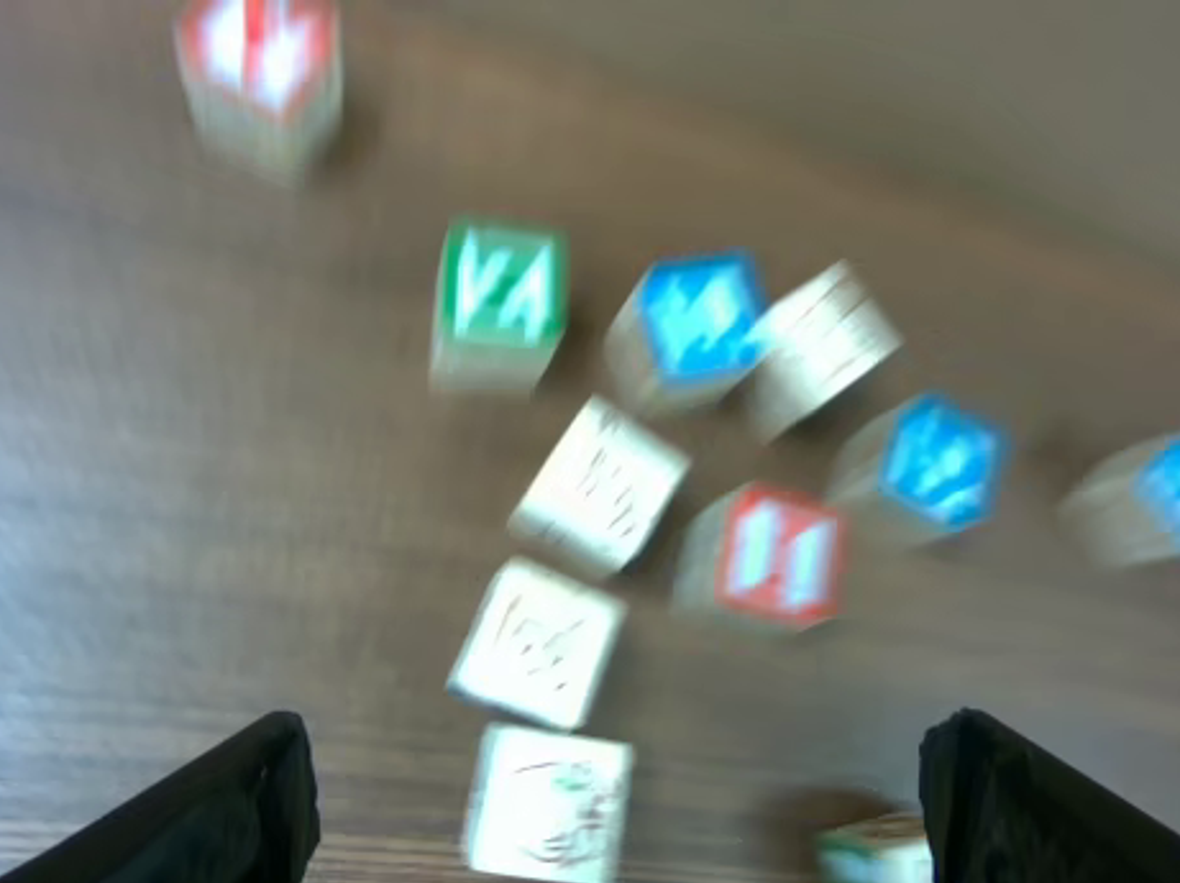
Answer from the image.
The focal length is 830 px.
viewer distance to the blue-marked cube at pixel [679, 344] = 22.2 cm
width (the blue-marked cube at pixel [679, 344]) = 4.5 cm
